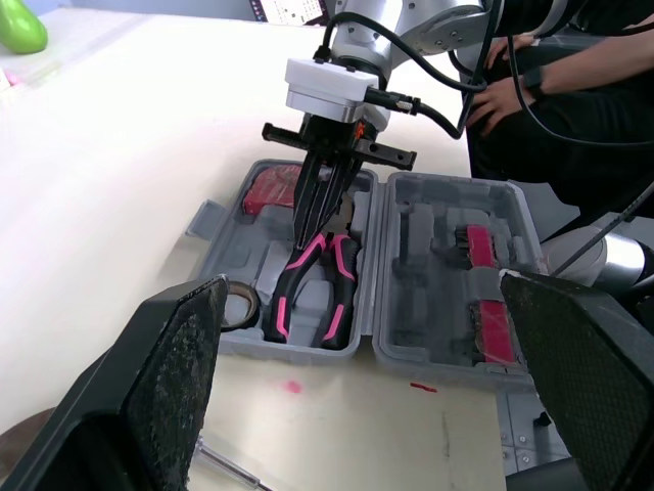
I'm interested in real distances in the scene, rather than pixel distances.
The distance of the spot at column 345, row 130 from the spot at column 479, row 35 is about 4.9 in.
The distance of the spot at column 434, row 343 from the spot at column 164, row 404 is about 8.2 in.
The distance of the spot at column 534, row 284 from the spot at column 623, row 378 is about 1.1 in.
From the lens, the spot at column 623, row 378 is about 2.4 in away.
Out of the spot at column 345, row 130 and the spot at column 534, row 284, the one further from the camera is the spot at column 345, row 130.
